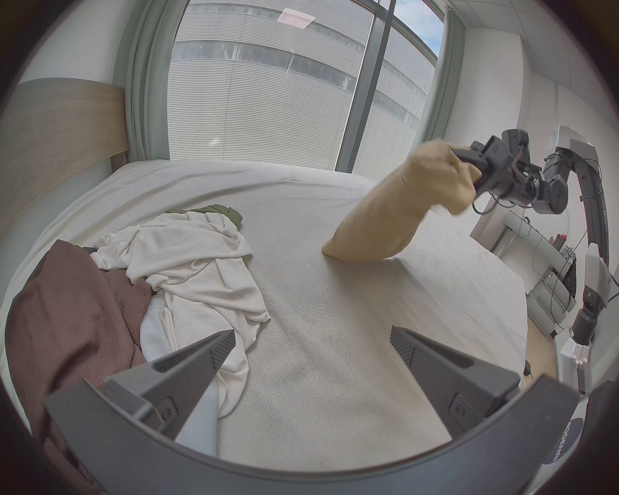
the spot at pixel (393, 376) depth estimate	16 centimetres.
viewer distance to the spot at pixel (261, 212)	41 centimetres.
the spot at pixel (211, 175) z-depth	58 centimetres.
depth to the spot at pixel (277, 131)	102 centimetres.
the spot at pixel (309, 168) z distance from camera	112 centimetres.
